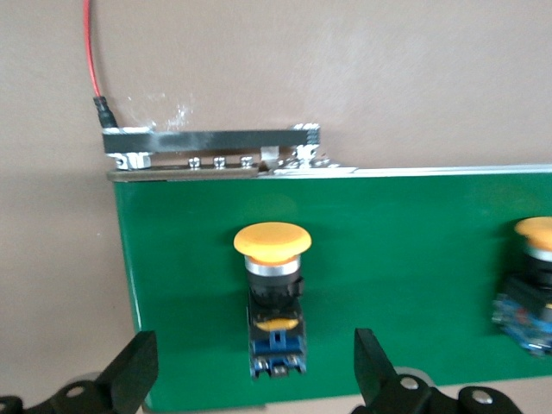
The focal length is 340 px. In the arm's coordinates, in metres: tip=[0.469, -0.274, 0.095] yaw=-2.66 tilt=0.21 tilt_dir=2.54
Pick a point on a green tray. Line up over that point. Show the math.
Green tray: at (407, 259)
Going straight down, the gripper lands at: (256, 325)
Offset right in the image ≈ 0.093 m
Offset up in the image ≈ 0.020 m
Image right, in the arm's axes = (cos(yaw), sin(yaw)) = (cos(-2.66), sin(-2.66)) = (-0.886, -0.463)
Image up, in the arm's axes = (-sin(yaw), cos(yaw)) = (0.463, -0.886)
Move = offset right × image right + offset up × image up = 0.093 × (-0.886, -0.463) + 0.020 × (0.463, -0.886) = (-0.073, -0.061) m
Goal = tip + move = (0.469, -0.274) + (-0.073, -0.061) = (0.396, -0.335) m
Length of the move = √((-0.073)² + (-0.061)²) = 0.095 m
Already lined up (within 0.02 m)? 0.095 ≥ 0.02, so no
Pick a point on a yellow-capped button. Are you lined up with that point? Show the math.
Yellow-capped button: at (271, 241)
Going straight down, the gripper lands at: (256, 325)
Offset right in the image ≈ 0.009 m
Offset up in the image ≈ 0.044 m
Image right, in the arm's axes = (cos(yaw), sin(yaw)) = (cos(-2.66), sin(-2.66)) = (-0.886, -0.463)
Image up, in the arm's axes = (-sin(yaw), cos(yaw)) = (0.463, -0.886)
Move = offset right × image right + offset up × image up = 0.009 × (-0.886, -0.463) + 0.044 × (0.463, -0.886) = (0.012, -0.043) m
Goal = tip + move = (0.469, -0.274) + (0.012, -0.043) = (0.481, -0.317) m
Length of the move = √(0.012² + (-0.043)²) = 0.045 m
Lined up (within 0.02 m)? 0.045 ≥ 0.02, so no
